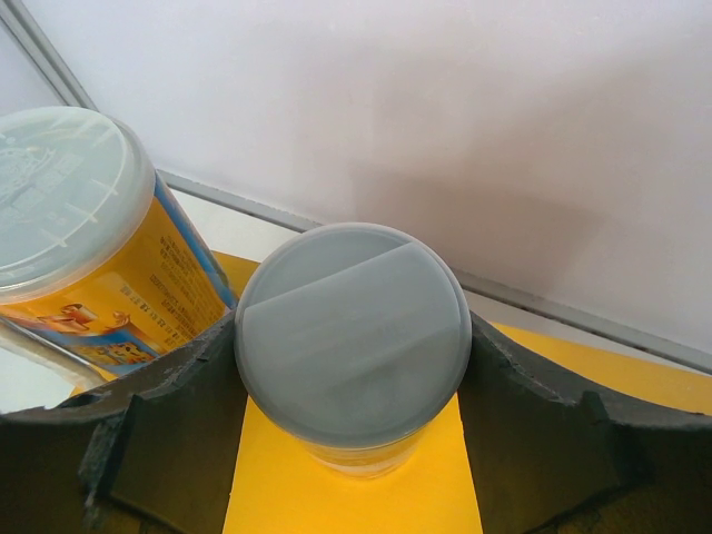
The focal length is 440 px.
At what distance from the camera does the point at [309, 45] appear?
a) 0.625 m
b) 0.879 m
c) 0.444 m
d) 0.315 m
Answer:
c
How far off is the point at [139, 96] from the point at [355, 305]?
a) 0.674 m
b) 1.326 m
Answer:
a
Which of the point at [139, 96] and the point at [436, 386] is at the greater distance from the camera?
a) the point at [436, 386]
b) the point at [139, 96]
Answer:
b
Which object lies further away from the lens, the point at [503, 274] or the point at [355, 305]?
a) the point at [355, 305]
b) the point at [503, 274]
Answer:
b
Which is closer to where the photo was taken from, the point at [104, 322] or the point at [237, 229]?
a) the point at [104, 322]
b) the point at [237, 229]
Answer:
a
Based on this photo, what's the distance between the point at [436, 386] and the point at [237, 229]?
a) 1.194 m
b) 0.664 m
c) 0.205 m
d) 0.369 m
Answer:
b
